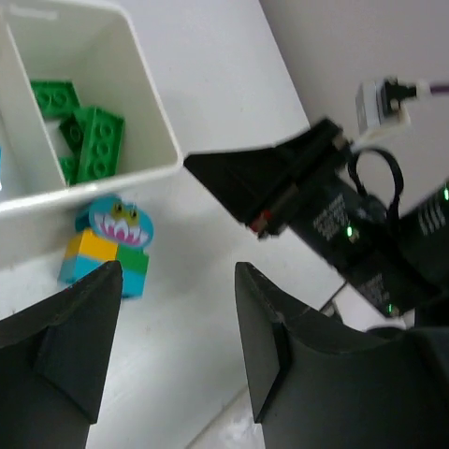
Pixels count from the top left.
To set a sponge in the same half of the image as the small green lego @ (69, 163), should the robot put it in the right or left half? Left
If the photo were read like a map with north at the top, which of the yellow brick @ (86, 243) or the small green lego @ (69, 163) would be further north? The small green lego
